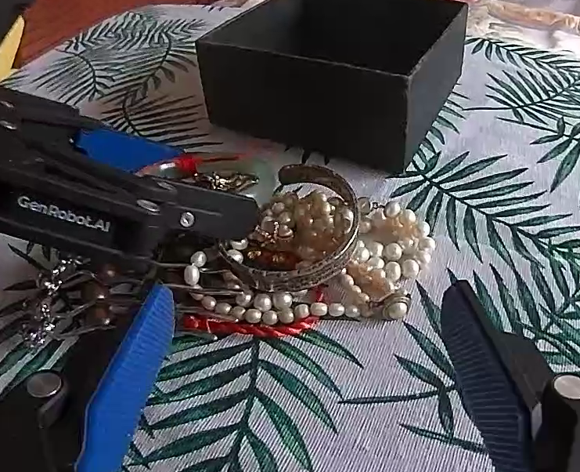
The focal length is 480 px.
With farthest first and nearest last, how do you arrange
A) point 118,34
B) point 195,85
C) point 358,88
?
point 118,34 → point 195,85 → point 358,88

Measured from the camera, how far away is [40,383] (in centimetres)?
7.6

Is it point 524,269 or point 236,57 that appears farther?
point 236,57

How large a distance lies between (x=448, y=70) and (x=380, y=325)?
17.4cm

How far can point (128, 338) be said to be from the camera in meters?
0.10

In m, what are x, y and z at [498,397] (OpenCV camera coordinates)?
(0.037, 0.030, 0.079)

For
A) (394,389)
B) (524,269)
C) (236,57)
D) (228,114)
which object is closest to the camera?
(394,389)

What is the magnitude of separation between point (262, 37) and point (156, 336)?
0.840 ft

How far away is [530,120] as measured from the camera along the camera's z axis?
0.28 m

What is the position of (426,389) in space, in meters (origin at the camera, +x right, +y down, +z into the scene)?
(0.048, 0.056, 0.163)

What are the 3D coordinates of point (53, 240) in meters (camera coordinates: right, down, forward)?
(-0.069, 0.003, 0.129)

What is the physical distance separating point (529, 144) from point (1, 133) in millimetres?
266

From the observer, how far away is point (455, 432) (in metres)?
0.15

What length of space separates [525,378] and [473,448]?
84mm

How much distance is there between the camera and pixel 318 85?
0.766 ft

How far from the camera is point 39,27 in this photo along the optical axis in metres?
0.90

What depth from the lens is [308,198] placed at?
208 mm

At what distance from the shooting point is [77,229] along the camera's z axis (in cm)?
13.2

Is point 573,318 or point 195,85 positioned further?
point 195,85

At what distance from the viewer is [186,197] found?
0.17 m

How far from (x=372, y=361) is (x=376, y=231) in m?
0.06

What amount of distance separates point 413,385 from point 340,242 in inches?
2.54

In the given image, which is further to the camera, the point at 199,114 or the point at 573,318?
the point at 199,114
